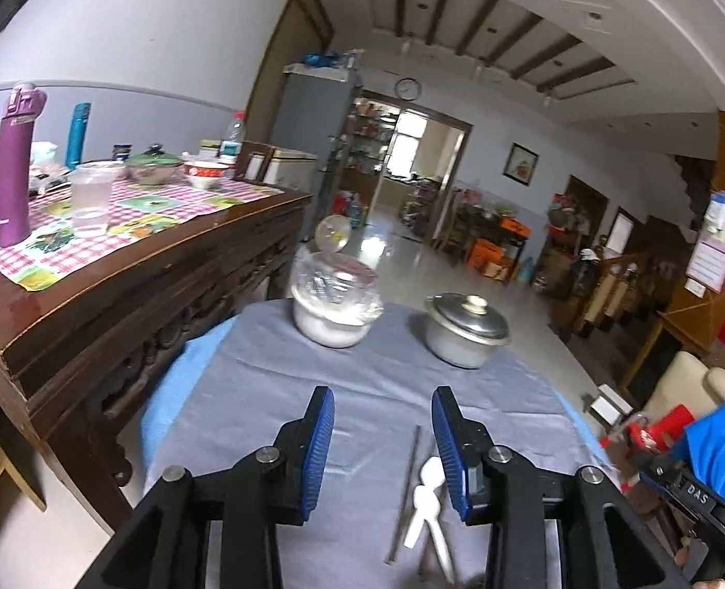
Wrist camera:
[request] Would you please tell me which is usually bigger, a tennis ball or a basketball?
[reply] A basketball
[request] distance camera the grey cloth-covered round counter at x=288, y=373
Answer in metres. Digits only.
[reply] 0.52
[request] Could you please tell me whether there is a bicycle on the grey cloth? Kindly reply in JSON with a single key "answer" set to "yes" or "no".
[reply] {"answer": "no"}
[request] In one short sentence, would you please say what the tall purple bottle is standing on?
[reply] The purple bottle is standing on the covered top of the dark wooden table.
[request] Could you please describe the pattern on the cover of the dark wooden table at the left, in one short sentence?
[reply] It has a pink and white checked pattern with colourful pictures on it.
[request] What's the depth of pixel x=123, y=384 in this frame (metres)? Digits only.
[reply] 0.31
